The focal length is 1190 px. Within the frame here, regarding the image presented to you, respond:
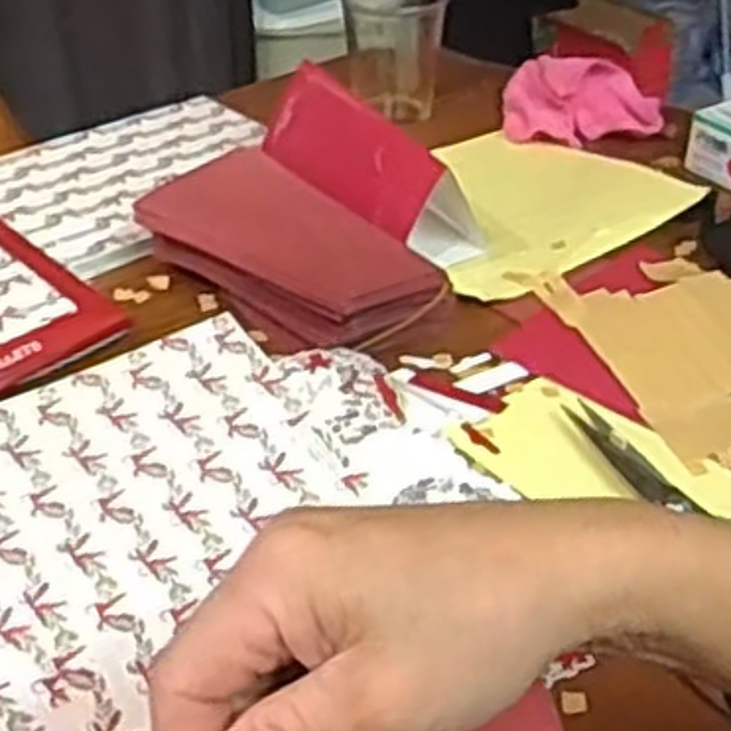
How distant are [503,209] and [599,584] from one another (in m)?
0.560

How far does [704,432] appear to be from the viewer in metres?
0.629

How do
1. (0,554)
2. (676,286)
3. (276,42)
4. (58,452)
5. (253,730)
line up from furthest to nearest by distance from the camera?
(276,42)
(676,286)
(58,452)
(0,554)
(253,730)

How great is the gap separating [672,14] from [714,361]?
194.4cm

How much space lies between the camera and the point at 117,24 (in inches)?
62.85

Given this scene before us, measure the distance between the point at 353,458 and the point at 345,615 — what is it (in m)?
0.318

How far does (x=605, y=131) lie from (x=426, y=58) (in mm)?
155

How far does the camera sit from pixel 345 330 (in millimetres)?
655

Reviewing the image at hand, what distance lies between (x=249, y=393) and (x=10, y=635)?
0.183m

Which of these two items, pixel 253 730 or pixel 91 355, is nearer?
pixel 253 730

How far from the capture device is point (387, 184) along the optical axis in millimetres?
763

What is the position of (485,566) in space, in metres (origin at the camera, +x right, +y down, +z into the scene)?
(0.030, 0.051, 0.301)

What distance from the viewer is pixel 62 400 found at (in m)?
0.654

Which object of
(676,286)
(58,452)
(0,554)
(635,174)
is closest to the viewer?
(0,554)

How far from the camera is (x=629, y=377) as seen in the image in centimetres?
66.6

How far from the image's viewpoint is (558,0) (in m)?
2.572

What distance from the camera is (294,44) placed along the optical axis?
5.634 ft

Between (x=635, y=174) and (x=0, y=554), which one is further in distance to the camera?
(x=635, y=174)

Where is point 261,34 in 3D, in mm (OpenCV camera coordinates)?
(-148, -476, 1722)

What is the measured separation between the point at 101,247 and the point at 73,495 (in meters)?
0.230

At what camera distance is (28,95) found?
61.55 inches

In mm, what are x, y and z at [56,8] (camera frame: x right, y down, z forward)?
(-391, -454, 1545)

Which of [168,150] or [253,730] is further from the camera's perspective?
[168,150]
